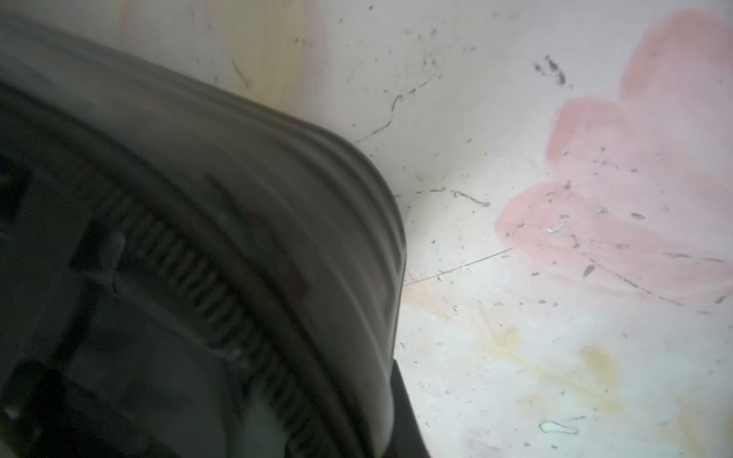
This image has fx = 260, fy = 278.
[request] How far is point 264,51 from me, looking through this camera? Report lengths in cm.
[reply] 14.3cm
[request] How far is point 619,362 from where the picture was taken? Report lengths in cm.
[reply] 12.4cm
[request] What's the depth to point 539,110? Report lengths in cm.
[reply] 10.9cm
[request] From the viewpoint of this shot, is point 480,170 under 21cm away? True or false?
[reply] true
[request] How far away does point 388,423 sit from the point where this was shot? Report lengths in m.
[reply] 0.063m
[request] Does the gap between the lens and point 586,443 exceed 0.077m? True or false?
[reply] true
